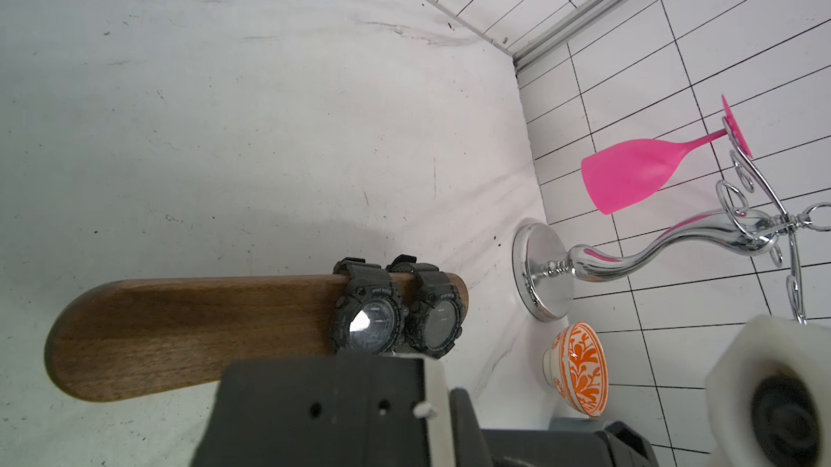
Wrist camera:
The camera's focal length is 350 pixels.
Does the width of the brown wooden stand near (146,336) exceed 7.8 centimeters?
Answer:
No
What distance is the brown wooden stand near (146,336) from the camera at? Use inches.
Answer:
6.3
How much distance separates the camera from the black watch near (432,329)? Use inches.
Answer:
10.3
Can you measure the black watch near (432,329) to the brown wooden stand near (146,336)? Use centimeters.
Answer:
16.8
